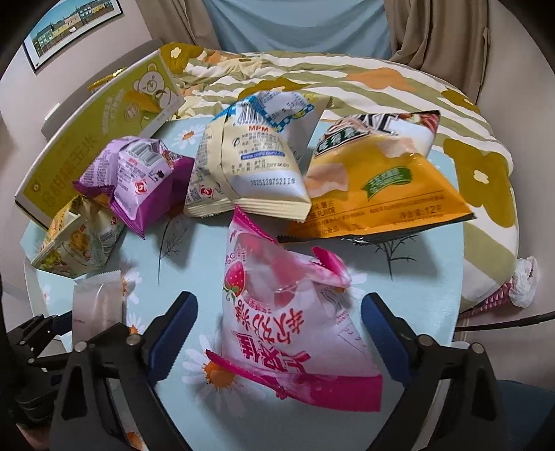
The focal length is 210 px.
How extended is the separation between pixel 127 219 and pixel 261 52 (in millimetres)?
1130

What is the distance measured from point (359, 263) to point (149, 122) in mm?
341

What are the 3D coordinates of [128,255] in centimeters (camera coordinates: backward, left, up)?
(-18.1, 15.4, -2.1)

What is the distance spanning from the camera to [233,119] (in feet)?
0.394

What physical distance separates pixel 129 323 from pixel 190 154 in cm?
20.3

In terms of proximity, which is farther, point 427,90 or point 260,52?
point 260,52

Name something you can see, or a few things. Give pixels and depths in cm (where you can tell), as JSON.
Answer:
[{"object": "flowered bedspread", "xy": [381, 80], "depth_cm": 57.2}, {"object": "strawberry bag", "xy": [287, 312]}]

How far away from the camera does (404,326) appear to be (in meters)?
0.073

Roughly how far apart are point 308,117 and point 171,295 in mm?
180

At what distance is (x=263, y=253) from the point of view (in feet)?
0.348

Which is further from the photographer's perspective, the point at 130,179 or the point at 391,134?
the point at 130,179

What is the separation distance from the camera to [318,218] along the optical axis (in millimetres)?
132

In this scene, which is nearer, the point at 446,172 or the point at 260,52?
the point at 446,172

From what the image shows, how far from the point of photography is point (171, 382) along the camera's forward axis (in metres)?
0.120

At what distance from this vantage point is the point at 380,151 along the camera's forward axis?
0.099m

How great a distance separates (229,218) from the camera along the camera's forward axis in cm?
17.9

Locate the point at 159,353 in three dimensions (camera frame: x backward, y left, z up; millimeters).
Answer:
(-62, 45, -44)

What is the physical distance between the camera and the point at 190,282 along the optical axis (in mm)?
158
